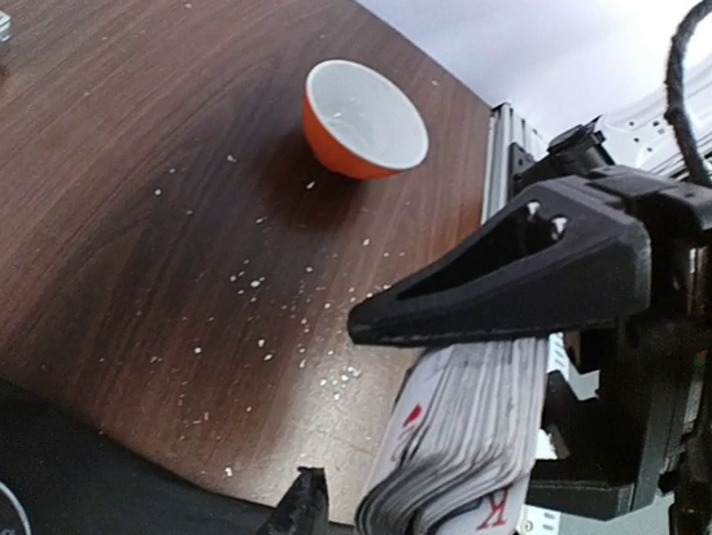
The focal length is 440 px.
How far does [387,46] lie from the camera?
52.7 cm

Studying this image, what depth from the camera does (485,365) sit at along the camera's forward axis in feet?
0.30

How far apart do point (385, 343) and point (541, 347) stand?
0.04 m

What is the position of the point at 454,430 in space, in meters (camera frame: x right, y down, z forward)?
(0.018, 0.031, 0.077)

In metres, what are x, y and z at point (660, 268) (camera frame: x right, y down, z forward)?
(0.080, 0.000, 0.095)

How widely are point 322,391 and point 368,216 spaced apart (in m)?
0.16

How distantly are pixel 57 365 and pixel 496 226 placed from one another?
8.76 inches

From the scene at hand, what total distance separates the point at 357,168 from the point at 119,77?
0.669 ft

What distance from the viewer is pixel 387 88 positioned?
374 mm

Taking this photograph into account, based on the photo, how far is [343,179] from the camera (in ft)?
1.21

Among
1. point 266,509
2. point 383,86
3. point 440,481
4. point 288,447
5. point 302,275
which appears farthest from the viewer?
point 383,86

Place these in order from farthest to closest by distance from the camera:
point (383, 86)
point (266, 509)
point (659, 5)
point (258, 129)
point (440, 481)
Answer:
1. point (659, 5)
2. point (383, 86)
3. point (258, 129)
4. point (266, 509)
5. point (440, 481)

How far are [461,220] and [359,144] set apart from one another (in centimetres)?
13.6

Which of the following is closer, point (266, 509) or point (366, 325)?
point (366, 325)

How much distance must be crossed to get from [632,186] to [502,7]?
58.2 cm

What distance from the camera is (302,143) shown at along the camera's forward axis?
0.36 metres

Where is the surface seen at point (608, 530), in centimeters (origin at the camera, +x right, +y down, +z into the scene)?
(26.9, 28.7, 35.8)

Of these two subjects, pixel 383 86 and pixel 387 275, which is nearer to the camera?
pixel 387 275

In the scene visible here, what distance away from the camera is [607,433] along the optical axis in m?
0.12

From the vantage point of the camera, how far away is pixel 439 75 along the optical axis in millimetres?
570

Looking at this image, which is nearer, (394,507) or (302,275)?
(394,507)

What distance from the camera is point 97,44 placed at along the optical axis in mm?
285

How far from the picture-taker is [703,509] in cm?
5.7
